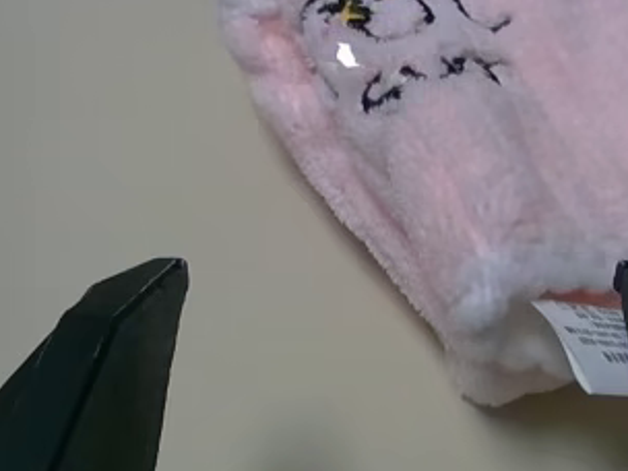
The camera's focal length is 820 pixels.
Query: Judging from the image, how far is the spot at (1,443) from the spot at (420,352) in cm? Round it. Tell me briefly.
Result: A string stretched from the spot at (1,443) to the spot at (420,352) would measure 11 cm.
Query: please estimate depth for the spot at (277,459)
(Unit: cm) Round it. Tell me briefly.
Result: The spot at (277,459) sits 16 cm from the camera.
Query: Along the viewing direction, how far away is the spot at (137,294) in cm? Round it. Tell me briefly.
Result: The depth of the spot at (137,294) is 11 cm.
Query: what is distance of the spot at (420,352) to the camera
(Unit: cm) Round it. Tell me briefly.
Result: The distance between the lens and the spot at (420,352) is 17 cm.
